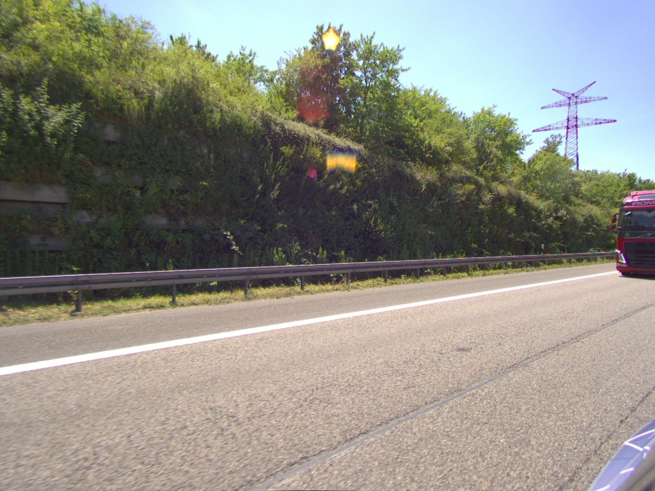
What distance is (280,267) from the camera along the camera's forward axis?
11.2 m

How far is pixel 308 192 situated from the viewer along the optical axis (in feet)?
53.3

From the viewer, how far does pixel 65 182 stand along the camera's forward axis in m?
10.6

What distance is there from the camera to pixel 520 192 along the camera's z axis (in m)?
30.3

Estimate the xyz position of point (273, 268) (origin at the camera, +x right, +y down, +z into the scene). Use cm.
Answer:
(-149, 62, 1118)

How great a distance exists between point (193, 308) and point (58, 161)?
19.9ft

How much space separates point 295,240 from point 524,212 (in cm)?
2151

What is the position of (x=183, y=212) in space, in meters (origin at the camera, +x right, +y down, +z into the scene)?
(-4.58, -1.00, 12.68)

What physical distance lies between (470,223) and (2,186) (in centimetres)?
2200

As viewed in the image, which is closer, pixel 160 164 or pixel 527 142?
pixel 160 164

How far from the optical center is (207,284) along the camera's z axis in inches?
465

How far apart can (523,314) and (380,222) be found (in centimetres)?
970

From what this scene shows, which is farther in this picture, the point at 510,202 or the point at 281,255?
the point at 510,202

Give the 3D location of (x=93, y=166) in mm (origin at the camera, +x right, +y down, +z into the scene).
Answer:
(-6476, -2117, 10993)

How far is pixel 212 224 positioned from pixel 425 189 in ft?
41.4

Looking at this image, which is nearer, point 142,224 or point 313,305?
point 313,305

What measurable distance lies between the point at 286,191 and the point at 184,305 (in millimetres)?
7483

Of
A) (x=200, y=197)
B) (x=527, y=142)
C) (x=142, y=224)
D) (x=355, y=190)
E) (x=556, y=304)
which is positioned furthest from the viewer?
(x=527, y=142)

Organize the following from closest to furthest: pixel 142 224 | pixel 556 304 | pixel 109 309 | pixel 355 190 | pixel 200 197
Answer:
pixel 109 309, pixel 556 304, pixel 142 224, pixel 200 197, pixel 355 190

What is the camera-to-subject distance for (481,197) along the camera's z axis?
85.4 feet

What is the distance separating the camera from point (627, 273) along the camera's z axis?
63.0 ft

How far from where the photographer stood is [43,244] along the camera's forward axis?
10.1 m

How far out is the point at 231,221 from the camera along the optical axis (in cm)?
1350
